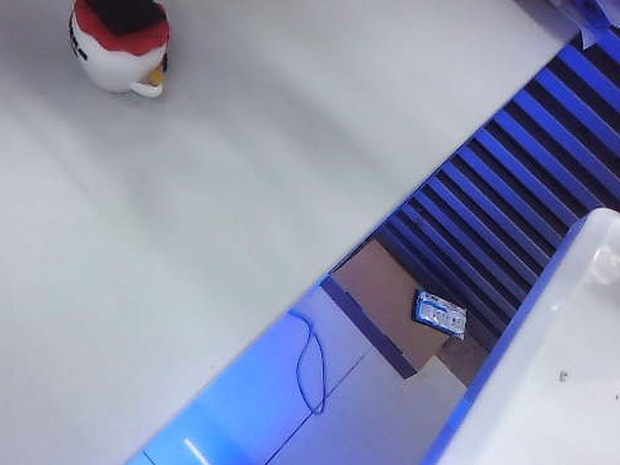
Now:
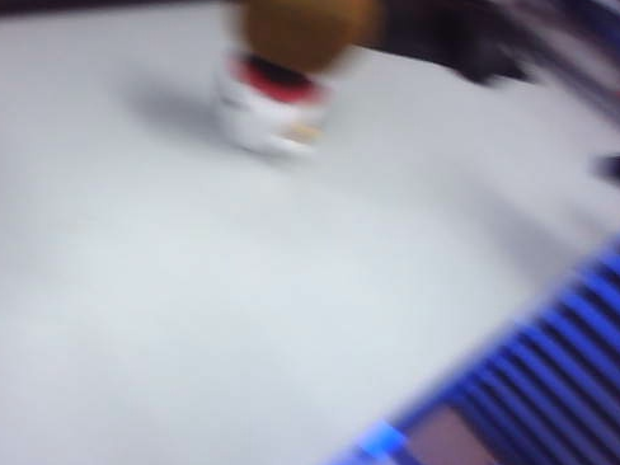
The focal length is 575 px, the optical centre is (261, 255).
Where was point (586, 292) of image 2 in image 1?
[494, 129]
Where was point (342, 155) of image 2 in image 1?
[211, 80]
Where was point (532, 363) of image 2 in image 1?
[447, 197]
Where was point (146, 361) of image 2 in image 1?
[29, 338]
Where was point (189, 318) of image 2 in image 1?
[65, 289]
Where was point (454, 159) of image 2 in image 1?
[326, 62]
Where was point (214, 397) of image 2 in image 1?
[92, 358]
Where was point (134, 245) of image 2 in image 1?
[5, 225]
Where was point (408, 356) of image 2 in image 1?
[266, 287]
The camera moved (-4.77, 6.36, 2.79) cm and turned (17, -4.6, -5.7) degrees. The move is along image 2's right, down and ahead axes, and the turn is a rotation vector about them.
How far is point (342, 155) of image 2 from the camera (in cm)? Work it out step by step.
Match in image 1: (211, 80)
Lens distortion: small
Corrected for the turn = (211, 80) rotated by (-17, 4.6, 5.7) degrees = (267, 254)
Parallax in y = 254 - 155 = 99 px
Pixels from centre = 254 - 255 = -1 px
Depth = (focal length × move down - pixels from centre × move ahead) / parallax = (575 × 6.36 - (-1) × 2.79) / 99 = (3657 - (-2.79)) / 99 = 3659.79 / 99 = 37.0 cm
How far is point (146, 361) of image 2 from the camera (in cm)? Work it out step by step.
Match in image 1: (29, 338)
Lens distortion: small
Corrected for the turn = (29, 338) rotated by (-17, 4.6, 5.7) degrees = (48, 496)
Parallax in y = 496 - 361 = 135 px
Pixels from centre = 496 - 255 = 241 px
Depth = (focal length × move down - pixels from centre × move ahead) / parallax = (575 × 6.36 - 241 × 2.79) / 135 = (3657 - 672.39) / 135 = 2984.61 / 135 = 22.1 cm
